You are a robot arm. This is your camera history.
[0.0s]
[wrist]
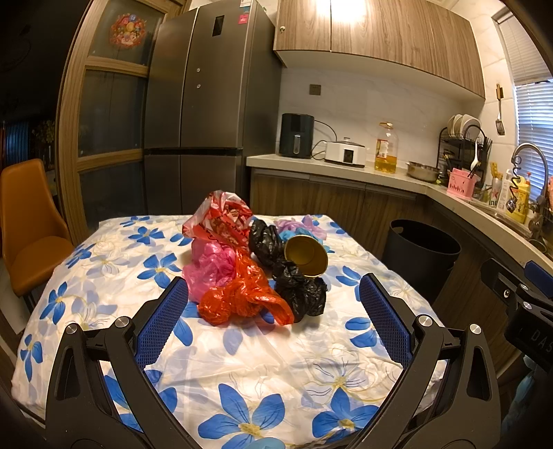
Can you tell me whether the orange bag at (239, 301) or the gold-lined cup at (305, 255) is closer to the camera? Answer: the orange bag
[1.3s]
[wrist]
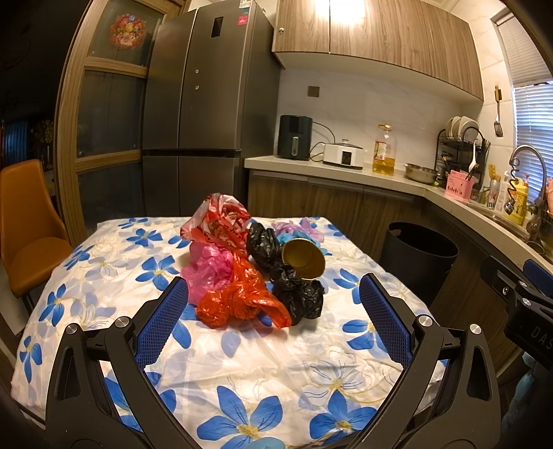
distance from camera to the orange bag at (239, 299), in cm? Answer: about 25.9 centimeters
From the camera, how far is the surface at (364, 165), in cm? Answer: about 138.5 centimeters
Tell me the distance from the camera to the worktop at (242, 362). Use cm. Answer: about 21.5 centimeters
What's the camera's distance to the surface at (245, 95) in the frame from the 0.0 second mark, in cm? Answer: about 90.8 centimeters
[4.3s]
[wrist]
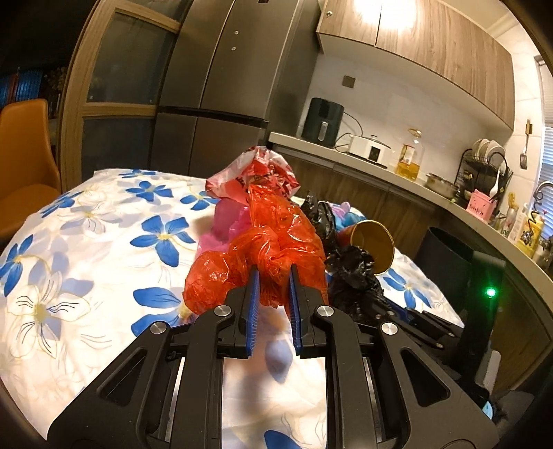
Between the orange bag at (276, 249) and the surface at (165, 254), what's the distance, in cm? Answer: about 16.0 centimeters
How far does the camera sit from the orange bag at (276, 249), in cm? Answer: about 12.6 centimeters
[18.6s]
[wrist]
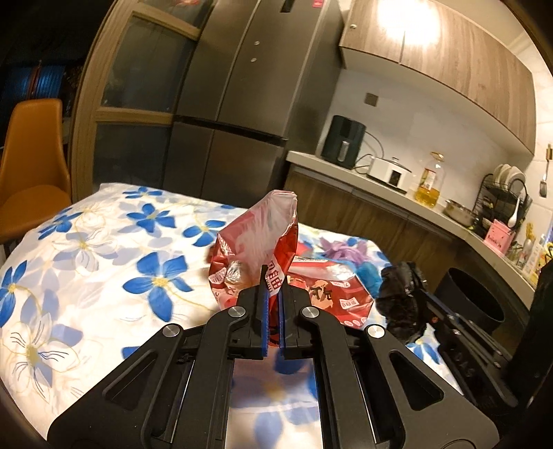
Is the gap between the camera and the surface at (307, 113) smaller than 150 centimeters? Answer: yes
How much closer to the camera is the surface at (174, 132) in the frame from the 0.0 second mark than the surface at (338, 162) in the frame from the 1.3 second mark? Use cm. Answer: 16.8 centimeters
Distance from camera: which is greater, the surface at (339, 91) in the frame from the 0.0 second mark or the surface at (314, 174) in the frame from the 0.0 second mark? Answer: the surface at (339, 91) in the frame from the 0.0 second mark
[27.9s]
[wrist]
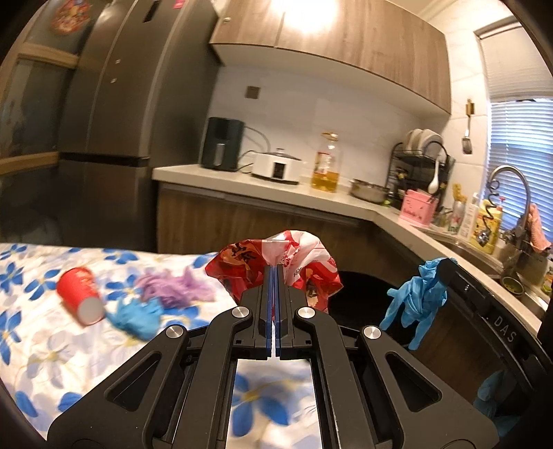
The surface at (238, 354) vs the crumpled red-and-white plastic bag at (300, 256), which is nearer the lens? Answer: the surface at (238, 354)
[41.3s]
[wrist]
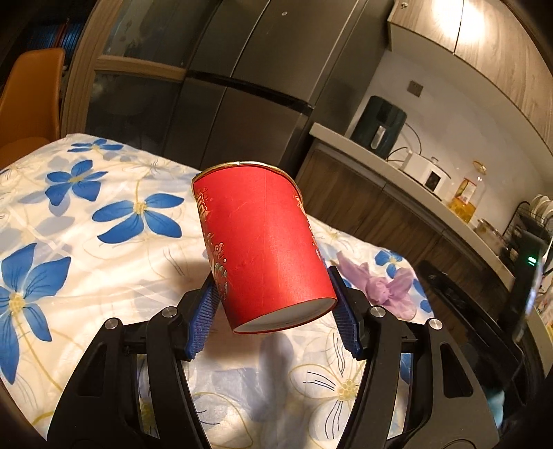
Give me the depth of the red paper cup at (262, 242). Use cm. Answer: about 8.7 centimeters
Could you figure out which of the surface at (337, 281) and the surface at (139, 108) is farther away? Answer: the surface at (139, 108)
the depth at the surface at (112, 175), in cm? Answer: about 21.1 centimeters
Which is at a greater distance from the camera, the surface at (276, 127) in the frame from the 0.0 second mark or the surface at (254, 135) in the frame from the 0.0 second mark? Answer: the surface at (276, 127) in the frame from the 0.0 second mark
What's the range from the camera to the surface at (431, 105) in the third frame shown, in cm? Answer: about 106.7 centimeters
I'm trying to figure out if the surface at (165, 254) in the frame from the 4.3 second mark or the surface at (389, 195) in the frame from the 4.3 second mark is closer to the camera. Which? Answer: the surface at (165, 254) in the frame from the 4.3 second mark
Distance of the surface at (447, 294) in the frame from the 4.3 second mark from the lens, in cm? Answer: about 32.4 centimeters
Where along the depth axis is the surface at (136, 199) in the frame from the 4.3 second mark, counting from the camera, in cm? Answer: about 31.3 centimeters
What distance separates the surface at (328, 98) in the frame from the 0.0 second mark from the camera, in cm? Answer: about 135.9 centimeters
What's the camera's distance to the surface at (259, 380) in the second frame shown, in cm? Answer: about 19.5 centimeters
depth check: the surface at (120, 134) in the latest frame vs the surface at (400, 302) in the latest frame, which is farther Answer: the surface at (120, 134) in the latest frame
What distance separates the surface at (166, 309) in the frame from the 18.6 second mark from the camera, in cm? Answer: about 19.0 centimeters
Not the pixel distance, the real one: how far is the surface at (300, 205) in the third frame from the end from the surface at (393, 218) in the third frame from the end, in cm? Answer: about 45.4 centimeters
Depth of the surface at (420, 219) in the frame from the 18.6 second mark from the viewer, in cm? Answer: about 79.9 centimeters
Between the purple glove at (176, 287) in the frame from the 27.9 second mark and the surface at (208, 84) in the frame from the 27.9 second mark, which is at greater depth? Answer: the surface at (208, 84) in the frame from the 27.9 second mark
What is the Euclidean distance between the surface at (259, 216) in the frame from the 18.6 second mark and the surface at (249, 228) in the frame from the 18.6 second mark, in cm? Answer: about 1.2 centimeters
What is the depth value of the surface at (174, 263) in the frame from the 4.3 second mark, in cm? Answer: about 21.3 centimeters
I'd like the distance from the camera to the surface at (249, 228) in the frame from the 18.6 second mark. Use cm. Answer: about 15.0 centimeters
